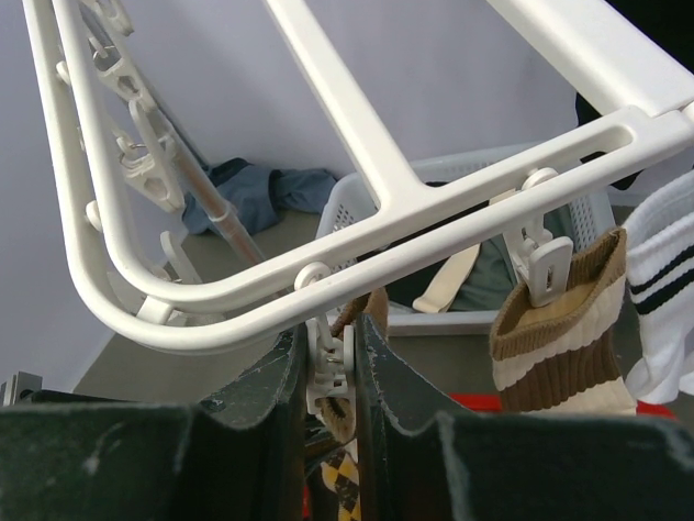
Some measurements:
- At what distance from the camera does point column 342, row 345 appear (centimeters)? Roughly is fine. Just the number.
= 13
- how far away is point column 376, row 129 from point column 172, row 412
I need it in centimeters. Roughly is fine. Just the number.
= 12
- camera to point column 116, row 464 distance pls
I need it in centimeters. Roughly is fine. Just the number.
= 3
- Need to know the nearer one: point column 376, row 129 or point column 172, row 412.
= point column 172, row 412
